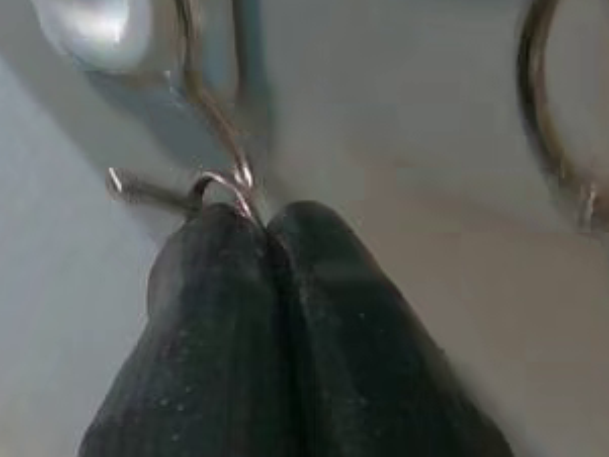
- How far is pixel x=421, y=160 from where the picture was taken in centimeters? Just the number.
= 10.2
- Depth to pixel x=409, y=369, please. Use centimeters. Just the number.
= 7.0
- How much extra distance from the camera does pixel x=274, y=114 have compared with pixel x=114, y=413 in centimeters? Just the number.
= 5.2
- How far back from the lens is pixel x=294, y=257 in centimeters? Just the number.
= 8.3
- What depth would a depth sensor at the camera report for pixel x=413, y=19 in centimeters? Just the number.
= 9.0
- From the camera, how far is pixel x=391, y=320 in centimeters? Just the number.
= 7.4
